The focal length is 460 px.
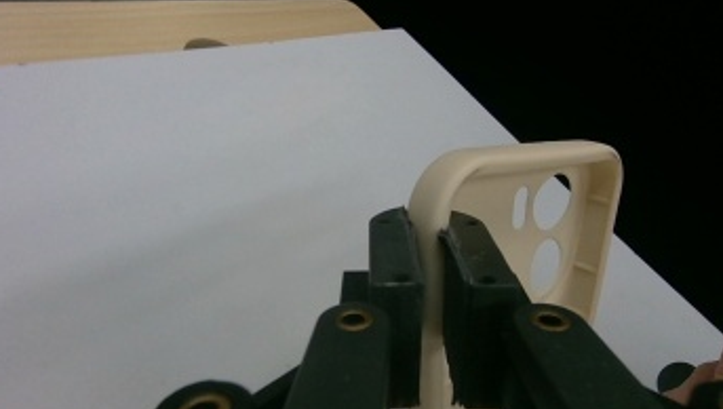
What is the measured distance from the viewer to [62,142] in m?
0.290

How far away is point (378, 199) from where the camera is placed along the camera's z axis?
0.364 m

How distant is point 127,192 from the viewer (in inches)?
11.21

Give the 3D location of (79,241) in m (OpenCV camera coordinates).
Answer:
(-0.153, 0.020, 0.255)

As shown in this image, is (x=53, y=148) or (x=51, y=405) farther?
(x=53, y=148)

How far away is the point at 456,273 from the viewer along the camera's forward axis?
0.086 m

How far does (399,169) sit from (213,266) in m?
0.183

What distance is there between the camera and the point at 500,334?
7.7 cm

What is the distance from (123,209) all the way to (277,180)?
10.2 cm

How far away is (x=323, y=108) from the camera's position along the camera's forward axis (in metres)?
0.410

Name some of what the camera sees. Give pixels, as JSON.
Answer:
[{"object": "phone case", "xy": [570, 163]}]

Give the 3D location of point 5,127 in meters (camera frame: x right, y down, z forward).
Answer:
(-0.211, -0.046, 0.282)

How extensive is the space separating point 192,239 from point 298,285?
6.9 centimetres

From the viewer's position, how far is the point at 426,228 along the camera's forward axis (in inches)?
4.21

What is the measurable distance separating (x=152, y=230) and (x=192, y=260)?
0.029m

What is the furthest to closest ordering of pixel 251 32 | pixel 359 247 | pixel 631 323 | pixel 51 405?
pixel 251 32 > pixel 631 323 > pixel 359 247 > pixel 51 405

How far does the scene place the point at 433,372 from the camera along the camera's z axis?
4.24 inches

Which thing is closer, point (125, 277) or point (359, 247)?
point (125, 277)
